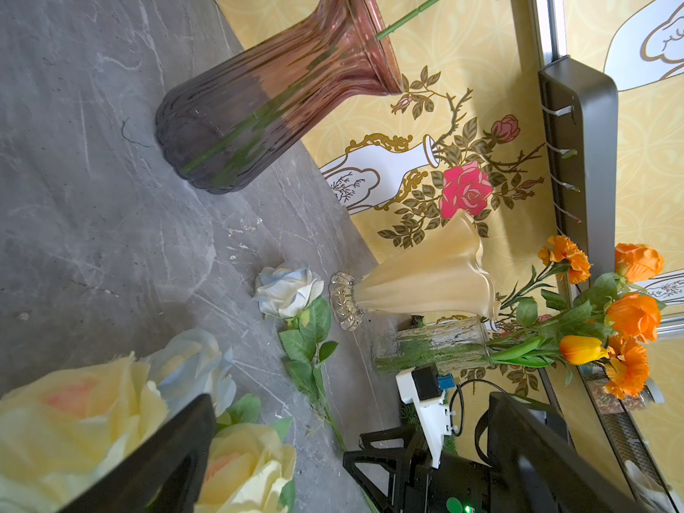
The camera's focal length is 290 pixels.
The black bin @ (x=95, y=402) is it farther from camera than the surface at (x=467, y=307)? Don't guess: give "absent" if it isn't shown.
absent
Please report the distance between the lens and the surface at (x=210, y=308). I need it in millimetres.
271 mm
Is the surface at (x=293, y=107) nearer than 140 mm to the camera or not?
no
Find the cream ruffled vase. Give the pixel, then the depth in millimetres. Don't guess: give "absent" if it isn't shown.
(x=422, y=280), 380 mm
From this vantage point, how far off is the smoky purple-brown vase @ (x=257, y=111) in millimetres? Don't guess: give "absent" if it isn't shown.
238 mm
